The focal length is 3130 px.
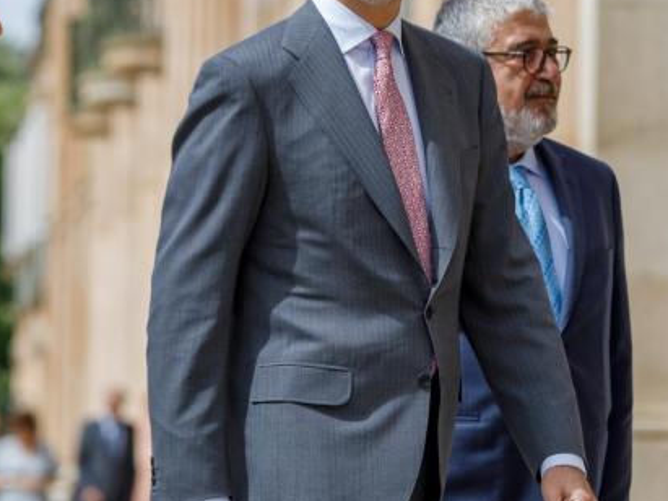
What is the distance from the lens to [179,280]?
5.94 m

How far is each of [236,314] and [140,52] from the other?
33.4 m

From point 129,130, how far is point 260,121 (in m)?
35.5

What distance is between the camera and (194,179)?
6.00 metres

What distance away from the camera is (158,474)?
5.89 metres

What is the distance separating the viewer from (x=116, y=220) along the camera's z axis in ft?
138

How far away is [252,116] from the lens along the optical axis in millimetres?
6045

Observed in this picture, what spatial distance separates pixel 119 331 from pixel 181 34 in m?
5.56

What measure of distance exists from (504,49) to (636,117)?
894cm

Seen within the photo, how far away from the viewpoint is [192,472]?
230 inches

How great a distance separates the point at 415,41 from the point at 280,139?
416mm

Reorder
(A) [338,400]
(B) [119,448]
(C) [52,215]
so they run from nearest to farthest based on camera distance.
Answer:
1. (A) [338,400]
2. (B) [119,448]
3. (C) [52,215]

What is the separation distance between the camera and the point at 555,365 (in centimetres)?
638

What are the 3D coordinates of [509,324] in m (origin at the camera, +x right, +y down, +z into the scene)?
(0.36, 0.15, 6.38)

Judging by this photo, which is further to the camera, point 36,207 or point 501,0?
point 36,207

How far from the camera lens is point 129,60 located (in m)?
39.4

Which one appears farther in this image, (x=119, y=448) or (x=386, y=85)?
(x=119, y=448)

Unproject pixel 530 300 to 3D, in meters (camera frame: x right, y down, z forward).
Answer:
(0.40, 0.10, 6.41)

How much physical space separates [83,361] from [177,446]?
43826mm

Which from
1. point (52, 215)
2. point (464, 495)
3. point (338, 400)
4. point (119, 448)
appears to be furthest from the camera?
point (52, 215)

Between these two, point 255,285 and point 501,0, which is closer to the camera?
point 255,285

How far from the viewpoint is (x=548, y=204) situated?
7.72 metres

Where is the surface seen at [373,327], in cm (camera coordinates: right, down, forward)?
(7, 15, 599)
